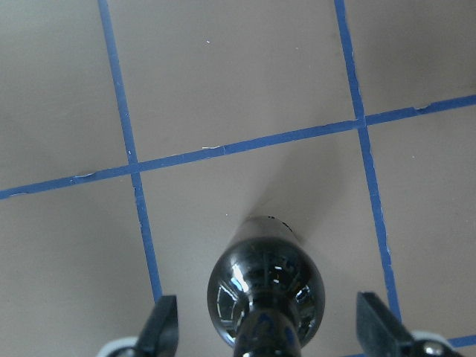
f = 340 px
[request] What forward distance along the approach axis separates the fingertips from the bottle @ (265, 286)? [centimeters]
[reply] 2.7 centimeters
